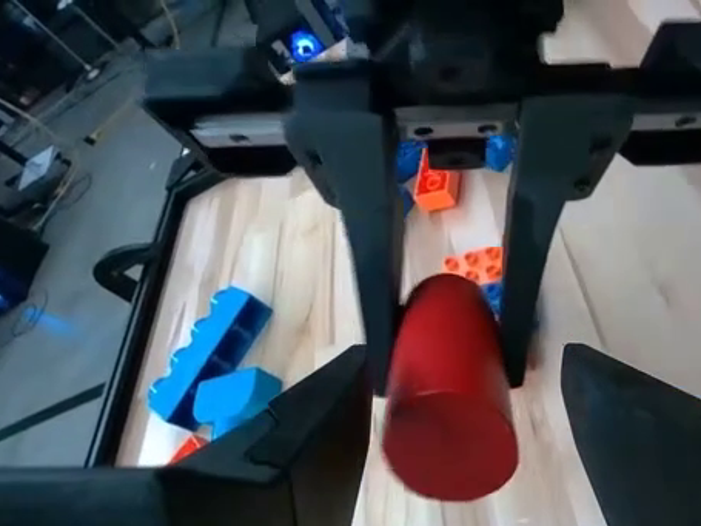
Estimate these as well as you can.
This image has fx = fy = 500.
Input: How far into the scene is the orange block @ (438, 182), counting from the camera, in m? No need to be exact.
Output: About 0.44 m.
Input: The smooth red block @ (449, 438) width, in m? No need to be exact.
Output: About 0.03 m.
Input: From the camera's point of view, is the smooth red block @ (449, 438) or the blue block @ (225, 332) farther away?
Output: The blue block.
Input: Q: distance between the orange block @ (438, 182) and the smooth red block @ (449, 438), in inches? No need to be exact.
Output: About 14 in.
